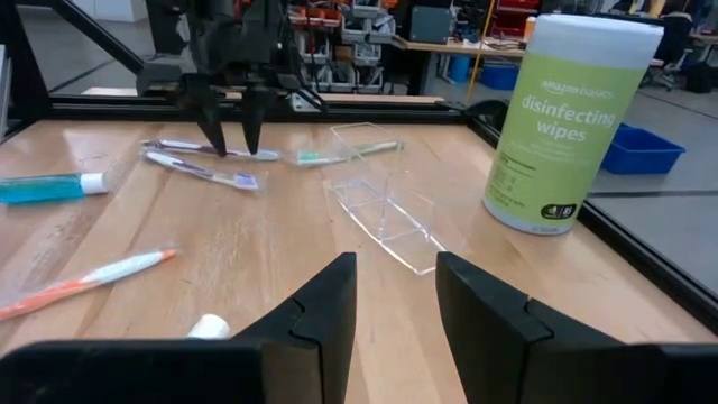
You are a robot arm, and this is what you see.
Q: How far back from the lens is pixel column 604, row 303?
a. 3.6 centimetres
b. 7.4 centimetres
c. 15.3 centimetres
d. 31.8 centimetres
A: d
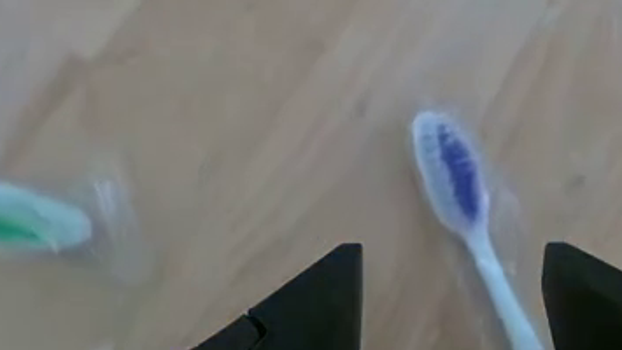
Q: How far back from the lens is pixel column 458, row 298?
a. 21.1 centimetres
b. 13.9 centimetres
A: b
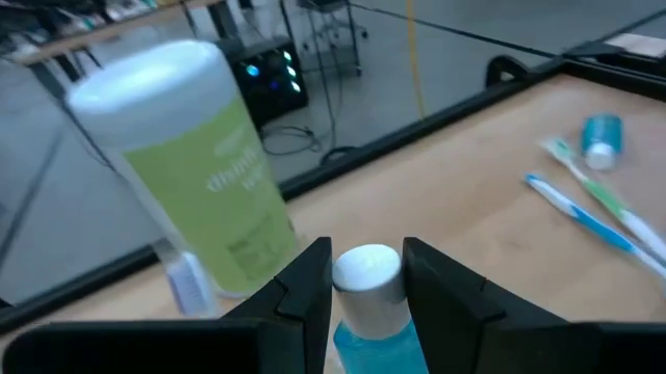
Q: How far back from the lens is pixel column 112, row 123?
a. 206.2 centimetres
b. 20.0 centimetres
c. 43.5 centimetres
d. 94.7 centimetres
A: b
